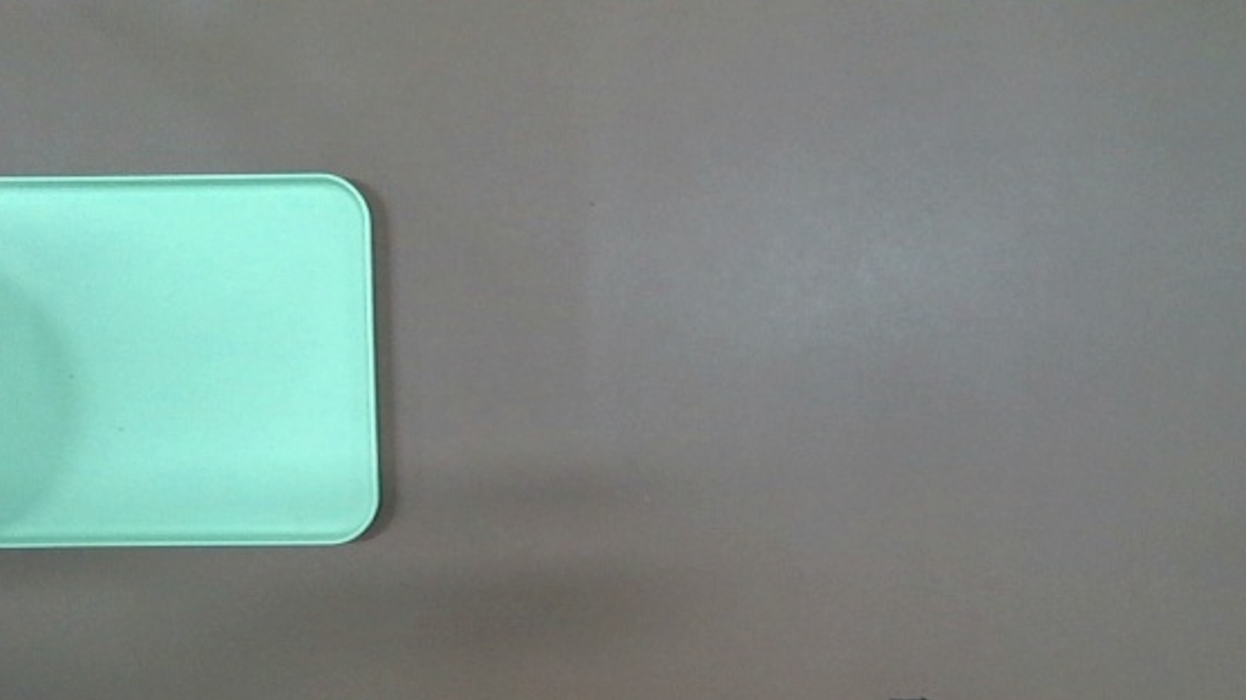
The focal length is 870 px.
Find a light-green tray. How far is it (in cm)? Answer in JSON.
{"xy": [173, 329], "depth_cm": 62.8}
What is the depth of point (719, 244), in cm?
62.6
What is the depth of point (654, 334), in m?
0.630
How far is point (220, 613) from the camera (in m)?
0.644
